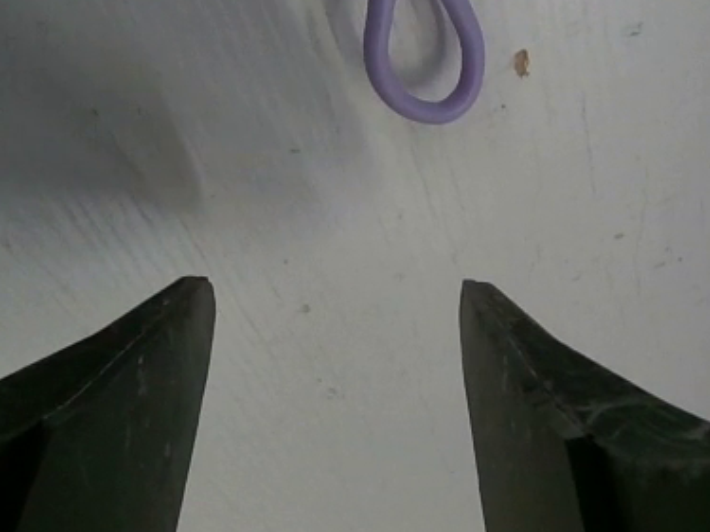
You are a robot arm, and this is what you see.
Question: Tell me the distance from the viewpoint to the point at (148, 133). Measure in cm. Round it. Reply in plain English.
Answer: The point at (148, 133) appears at a camera distance of 15 cm.

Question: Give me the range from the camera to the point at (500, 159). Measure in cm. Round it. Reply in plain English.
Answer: Measured from the camera, the point at (500, 159) is 18 cm away.

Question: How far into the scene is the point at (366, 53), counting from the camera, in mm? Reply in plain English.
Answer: In camera coordinates, the point at (366, 53) has a depth of 142 mm.

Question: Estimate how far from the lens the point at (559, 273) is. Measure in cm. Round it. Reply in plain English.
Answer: Seen from the camera, the point at (559, 273) lies at a depth of 22 cm.

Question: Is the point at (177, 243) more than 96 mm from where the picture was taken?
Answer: yes

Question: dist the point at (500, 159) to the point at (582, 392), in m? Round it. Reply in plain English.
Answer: Measured in 3D, the distance from the point at (500, 159) to the point at (582, 392) is 0.10 m.

